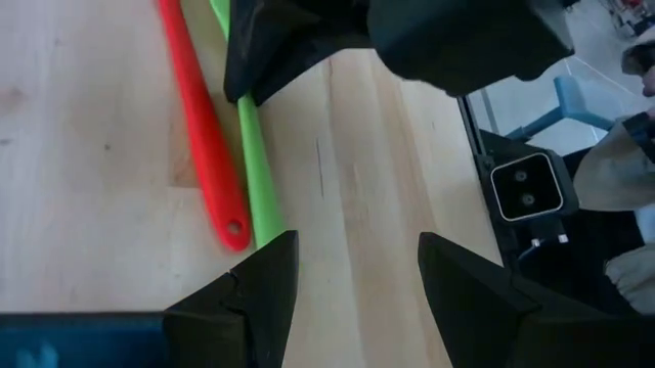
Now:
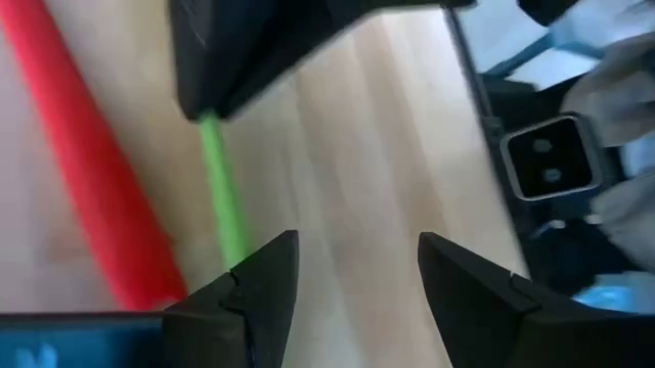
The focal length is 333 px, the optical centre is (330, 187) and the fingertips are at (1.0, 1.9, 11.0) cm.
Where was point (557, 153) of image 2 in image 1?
[530, 182]
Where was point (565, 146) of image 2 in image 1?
[537, 177]
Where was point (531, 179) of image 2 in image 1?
[511, 203]
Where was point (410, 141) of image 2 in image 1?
[413, 165]
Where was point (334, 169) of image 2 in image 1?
[352, 174]
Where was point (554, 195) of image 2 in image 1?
[529, 216]
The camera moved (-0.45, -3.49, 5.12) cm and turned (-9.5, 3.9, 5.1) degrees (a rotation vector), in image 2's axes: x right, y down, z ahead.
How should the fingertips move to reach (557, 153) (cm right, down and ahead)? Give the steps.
Match in image 1: (530, 182)
Lens distortion: small
With the camera's turn undone = (530, 182) rotated by (9.5, -3.9, -5.1) degrees = (500, 111)
Disparity in x = 500 - 557 = -57 px
Pixels from centre = 500 - 330 = 170 px
Depth = (focal length * move right - pixels from centre * move ahead) / disparity = (333 * (-0.45) - 170 * 5.12) / (-57) = (-149.85 - 870.4) / (-57) = -1020.25 / (-57) = 17.9 cm
Right of the camera: about 12.4 cm
Down from the camera: about -1.8 cm
From the fingertips = (right, down, depth) - fingertips = (12.4, -1.8, 17.9) - (1.0, 1.9, 11.0) = (11.4, -3.7, 6.9) cm
Between the fingers? no
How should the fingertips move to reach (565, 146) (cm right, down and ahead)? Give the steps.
Match in image 1: (537, 177)
Lens distortion: small
With the camera's turn undone = (537, 177) rotated by (9.5, -3.9, -5.1) degrees = (507, 105)
Disparity in x = 507 - 565 = -58 px
Pixels from centre = 507 - 330 = 177 px
Depth = (focal length * move right - pixels from centre * move ahead) / disparity = (333 * (-0.45) - 177 * 5.12) / (-58) = (-149.85 - 906.24) / (-58) = -1056.09 / (-58) = 18.2 cm
Right of the camera: about 13.0 cm
Down from the camera: about -2.3 cm
From the fingertips = (right, down, depth) - fingertips = (13.0, -2.3, 18.2) - (1.0, 1.9, 11.0) = (12.0, -4.2, 7.2) cm
Between the fingers? no
